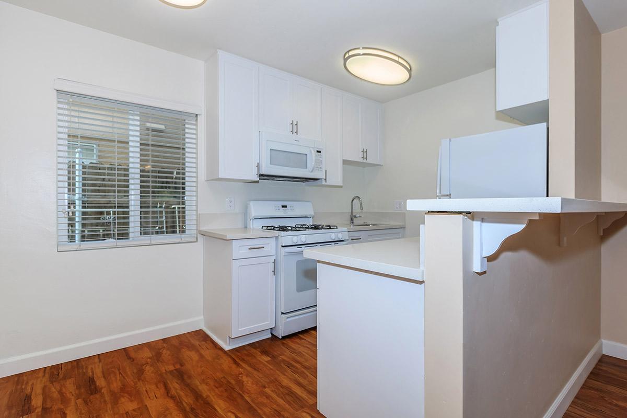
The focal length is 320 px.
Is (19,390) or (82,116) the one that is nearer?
(19,390)

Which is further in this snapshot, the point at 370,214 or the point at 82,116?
the point at 370,214

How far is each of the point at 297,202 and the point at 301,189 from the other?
0.20m

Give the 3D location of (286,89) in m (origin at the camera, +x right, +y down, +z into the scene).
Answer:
(-0.27, -1.16, 3.12)

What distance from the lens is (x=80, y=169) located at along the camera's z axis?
2361 mm

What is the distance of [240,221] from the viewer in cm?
315

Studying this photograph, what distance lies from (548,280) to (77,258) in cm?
299

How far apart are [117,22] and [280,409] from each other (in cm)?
277

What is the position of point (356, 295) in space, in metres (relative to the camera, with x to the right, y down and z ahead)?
(0.18, 0.37, 1.37)

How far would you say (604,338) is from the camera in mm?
2506

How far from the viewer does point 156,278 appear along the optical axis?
2699 mm

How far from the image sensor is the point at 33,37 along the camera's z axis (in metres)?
2.20

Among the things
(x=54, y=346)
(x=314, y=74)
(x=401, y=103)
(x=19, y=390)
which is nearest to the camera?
(x=19, y=390)

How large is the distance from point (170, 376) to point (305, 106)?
8.45 feet

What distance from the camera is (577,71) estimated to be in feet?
6.30

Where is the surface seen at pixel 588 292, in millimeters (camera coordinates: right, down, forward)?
(1903, 580, 2230)

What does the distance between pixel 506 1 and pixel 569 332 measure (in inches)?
80.9

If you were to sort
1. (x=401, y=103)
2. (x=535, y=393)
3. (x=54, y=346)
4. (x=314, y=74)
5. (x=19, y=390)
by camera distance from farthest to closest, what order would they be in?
1. (x=401, y=103)
2. (x=314, y=74)
3. (x=54, y=346)
4. (x=19, y=390)
5. (x=535, y=393)

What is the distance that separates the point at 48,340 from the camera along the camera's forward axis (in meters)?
2.25

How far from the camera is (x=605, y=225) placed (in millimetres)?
2258

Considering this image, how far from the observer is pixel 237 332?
246 centimetres

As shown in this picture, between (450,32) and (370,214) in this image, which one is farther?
(370,214)

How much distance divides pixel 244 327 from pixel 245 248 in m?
0.61
